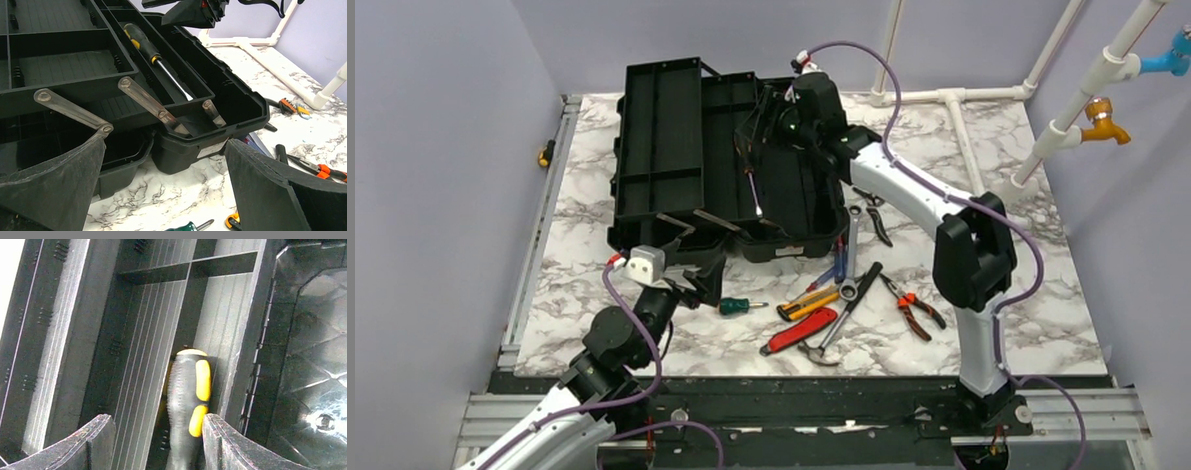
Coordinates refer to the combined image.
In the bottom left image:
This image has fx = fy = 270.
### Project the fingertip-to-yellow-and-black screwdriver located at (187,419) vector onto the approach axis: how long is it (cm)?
approximately 2.2 centimeters

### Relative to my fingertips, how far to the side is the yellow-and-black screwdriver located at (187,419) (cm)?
1.9 centimeters right

